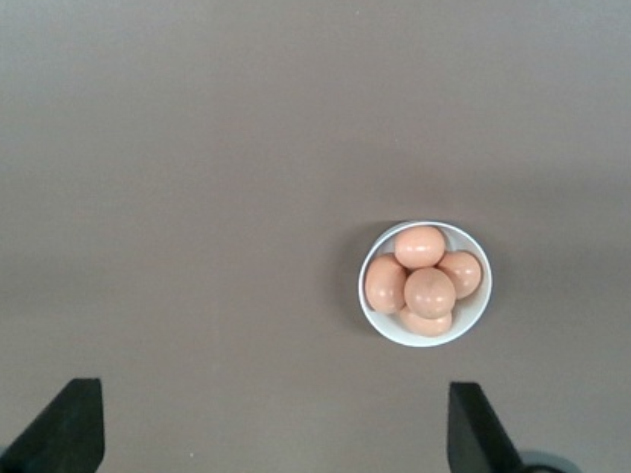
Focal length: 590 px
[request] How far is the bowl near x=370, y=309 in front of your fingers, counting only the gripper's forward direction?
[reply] 35.8 centimeters more.
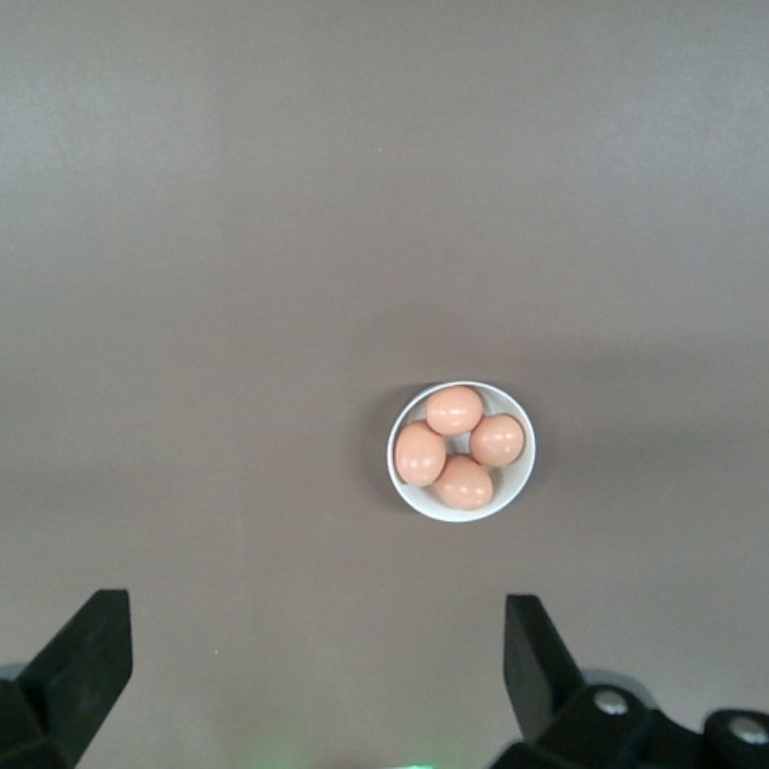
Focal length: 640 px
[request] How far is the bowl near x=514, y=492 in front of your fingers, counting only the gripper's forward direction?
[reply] 34.7 centimeters more.
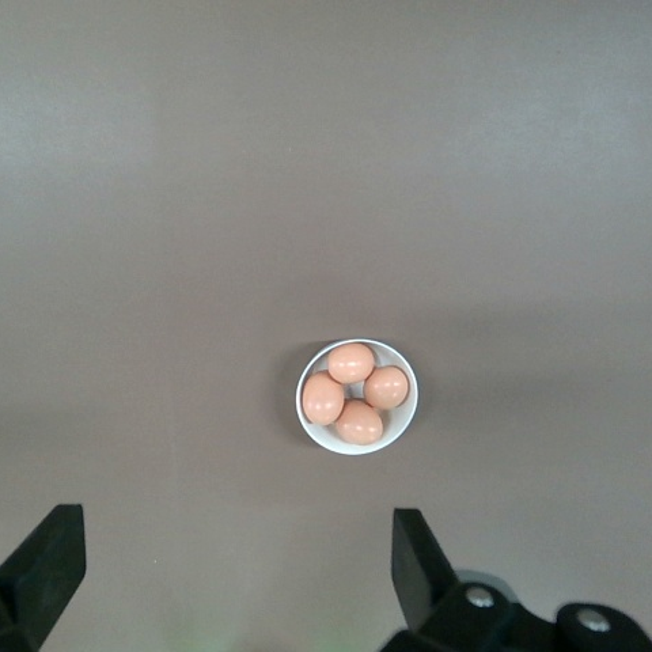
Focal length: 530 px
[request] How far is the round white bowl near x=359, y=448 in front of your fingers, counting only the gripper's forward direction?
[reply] 34.8 centimeters more.
